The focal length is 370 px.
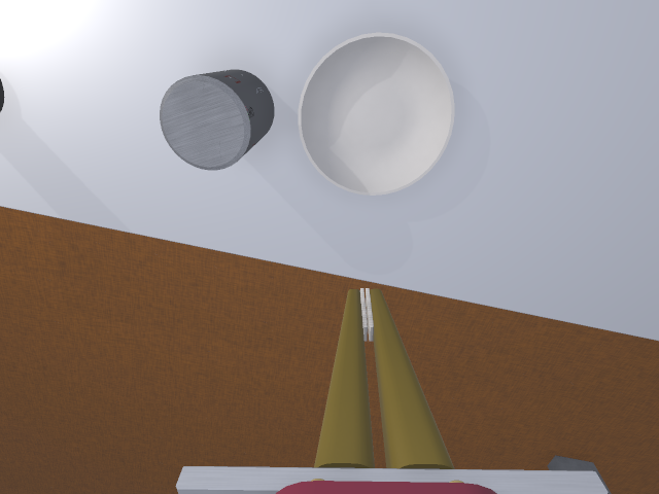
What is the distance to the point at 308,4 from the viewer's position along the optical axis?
1.147 feet

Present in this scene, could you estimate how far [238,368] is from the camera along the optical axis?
1.420 m

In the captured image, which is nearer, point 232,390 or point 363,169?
point 363,169

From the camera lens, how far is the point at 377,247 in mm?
463

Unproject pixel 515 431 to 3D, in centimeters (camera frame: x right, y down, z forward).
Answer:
(73.9, 73.5, 148.9)

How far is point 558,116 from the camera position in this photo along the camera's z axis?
0.381 m

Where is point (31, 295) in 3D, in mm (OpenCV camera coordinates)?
(-1047, 172, 1315)

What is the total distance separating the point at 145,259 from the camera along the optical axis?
1216 mm

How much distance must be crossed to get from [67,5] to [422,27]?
1.122 feet

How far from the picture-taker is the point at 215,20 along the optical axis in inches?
14.17

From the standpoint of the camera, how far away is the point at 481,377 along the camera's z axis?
1365mm

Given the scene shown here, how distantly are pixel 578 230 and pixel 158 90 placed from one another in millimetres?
494

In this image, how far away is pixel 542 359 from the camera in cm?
131.0

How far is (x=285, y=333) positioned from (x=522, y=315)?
0.799 metres

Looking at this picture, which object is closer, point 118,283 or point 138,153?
point 138,153

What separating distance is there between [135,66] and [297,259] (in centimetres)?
27.3

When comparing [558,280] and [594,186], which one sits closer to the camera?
[594,186]

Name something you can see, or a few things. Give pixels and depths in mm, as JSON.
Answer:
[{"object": "can", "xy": [215, 117], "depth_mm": 295}, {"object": "bowl", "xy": [376, 113], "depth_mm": 387}]
